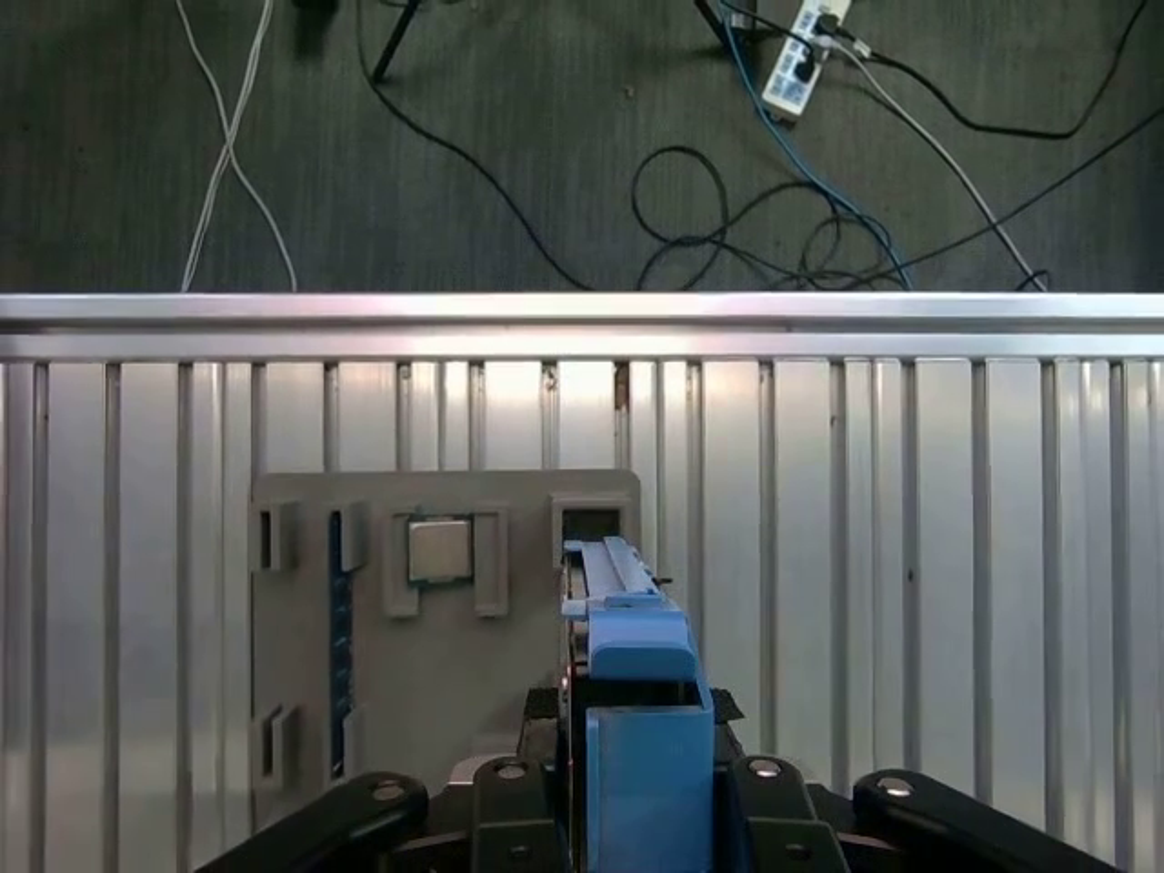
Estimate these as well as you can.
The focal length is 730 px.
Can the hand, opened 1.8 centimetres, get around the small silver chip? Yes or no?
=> No.
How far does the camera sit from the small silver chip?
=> ~37.7 centimetres.
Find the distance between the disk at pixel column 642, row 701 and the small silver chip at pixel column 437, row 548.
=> ~26.6 centimetres.
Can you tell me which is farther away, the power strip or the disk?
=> The power strip.
